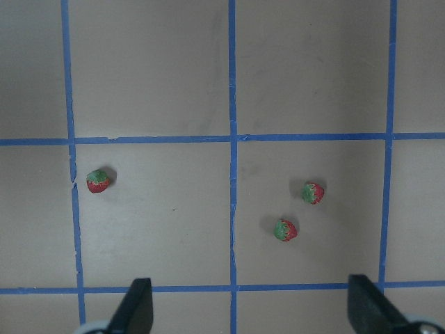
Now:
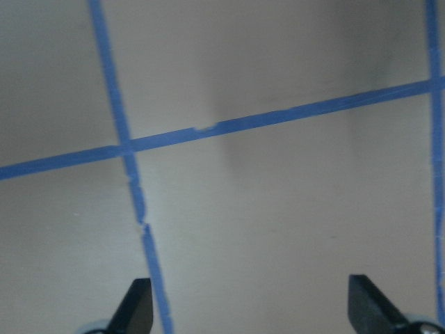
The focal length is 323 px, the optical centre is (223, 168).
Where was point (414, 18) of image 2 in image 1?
[223, 103]
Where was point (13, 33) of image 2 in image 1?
[28, 77]
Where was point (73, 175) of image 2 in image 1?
[42, 150]
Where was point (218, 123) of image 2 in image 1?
[119, 137]
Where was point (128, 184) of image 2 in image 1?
[69, 159]
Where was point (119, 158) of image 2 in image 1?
[67, 145]
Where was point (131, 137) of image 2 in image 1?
[75, 136]
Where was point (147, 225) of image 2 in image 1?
[75, 184]
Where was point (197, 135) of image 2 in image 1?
[108, 141]
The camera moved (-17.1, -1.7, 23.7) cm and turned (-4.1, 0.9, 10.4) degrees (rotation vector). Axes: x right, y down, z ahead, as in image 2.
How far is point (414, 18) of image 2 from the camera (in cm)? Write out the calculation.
In image 1: (223, 103)
Lens distortion: small
Without the rotation = (223, 103) rotated by (4.1, -0.9, -10.4) degrees = (204, 80)
Parallax in x = 204 - 414 = -210 px
Pixels from centre = 204 - 223 = -19 px
Depth = (focal length · move right - pixels from centre · move ahead) / parallax = (323 · (-17.1) - (-19) · 23.7) / (-210) = (-5523.3 - (-450.3)) / (-210) = -5073 / (-210) = 24.2 cm
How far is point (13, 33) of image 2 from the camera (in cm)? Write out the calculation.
In image 1: (28, 77)
Lens distortion: small
Without the rotation = (28, 77) rotated by (4.1, -0.9, -10.4) degrees = (1, 89)
Parallax in y = 89 - 33 = 56 px
Pixels from centre = 89 - 168 = -79 px
Depth = (focal length · move down - pixels from centre · move ahead) / parallax = (323 · (-1.7) - (-79) · 23.7) / 56 = (-549.1 - (-1872.3)) / 56 = 1323.2 / 56 = 23.6 cm
